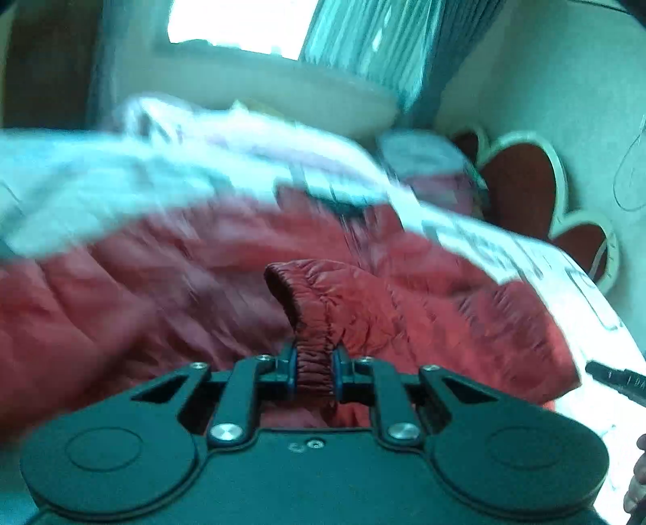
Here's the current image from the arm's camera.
- Determine whether the surface at x=415, y=385 is positioned at a distance of less than 0.04 metres from the camera. True or false?
- false
- Identify whichever of the surface at x=212, y=302 and the surface at x=298, y=76 lies farther from the camera. Reply in plain English.
- Of the surface at x=212, y=302 and the surface at x=298, y=76, the one farther from the camera is the surface at x=298, y=76.
- Distance of the surface at x=569, y=186 from the lens? Reply in plain English.
- The camera depth at the surface at x=569, y=186 is 0.985 metres.
- The surface at x=258, y=269 and the surface at x=316, y=356: which is further from the camera? Reply in plain English.
- Of the surface at x=258, y=269 and the surface at x=316, y=356, the camera is farther from the surface at x=258, y=269.
- What's the depth to the surface at x=252, y=69? Reply in plain English.
- The estimated depth of the surface at x=252, y=69 from the camera is 1.296 metres.
- Q: distance between the surface at x=212, y=302 and the surface at x=298, y=76? Reply in plain English.
- The surface at x=212, y=302 and the surface at x=298, y=76 sit about 1.613 metres from each other.
- How far is the surface at x=569, y=186 located from the surface at x=415, y=385? Reply in plain English.
- The distance of the surface at x=569, y=186 from the surface at x=415, y=385 is about 1.498 metres.
